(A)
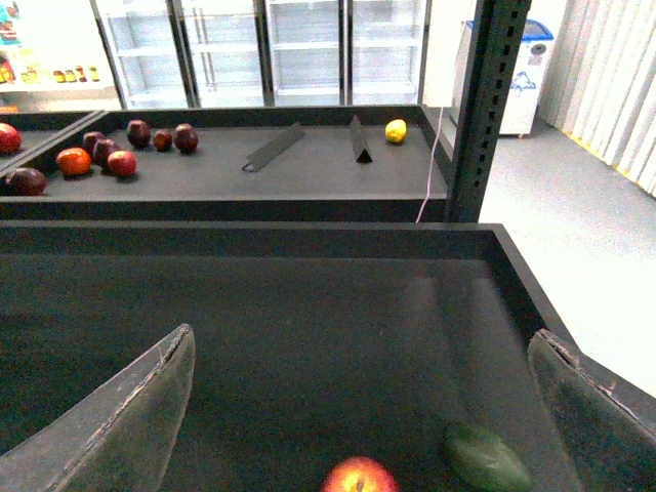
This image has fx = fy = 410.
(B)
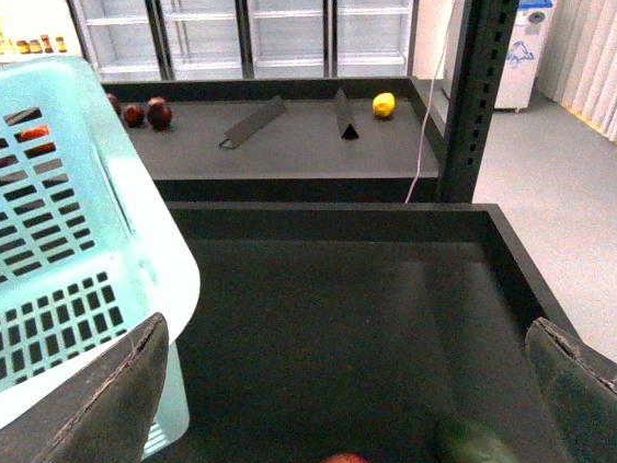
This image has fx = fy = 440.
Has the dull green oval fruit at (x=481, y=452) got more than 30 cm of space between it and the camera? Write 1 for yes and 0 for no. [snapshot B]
1
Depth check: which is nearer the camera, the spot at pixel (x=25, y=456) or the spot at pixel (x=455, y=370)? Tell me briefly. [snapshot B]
The spot at pixel (x=25, y=456), by the look of it.
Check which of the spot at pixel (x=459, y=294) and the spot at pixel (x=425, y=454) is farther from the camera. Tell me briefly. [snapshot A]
The spot at pixel (x=459, y=294) lies farther out.
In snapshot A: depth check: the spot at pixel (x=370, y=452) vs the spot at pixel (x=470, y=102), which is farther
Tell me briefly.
The spot at pixel (x=470, y=102) lies farther out.
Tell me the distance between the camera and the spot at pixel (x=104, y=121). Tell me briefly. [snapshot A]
Its depth is about 144.6 cm.
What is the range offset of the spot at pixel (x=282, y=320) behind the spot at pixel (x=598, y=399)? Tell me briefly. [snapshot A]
Depth difference is 58.7 cm.
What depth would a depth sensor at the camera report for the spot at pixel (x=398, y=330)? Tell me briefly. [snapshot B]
Close to 62.3 cm.
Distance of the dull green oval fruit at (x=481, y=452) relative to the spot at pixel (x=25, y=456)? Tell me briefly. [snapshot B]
I'd say 45.1 cm.
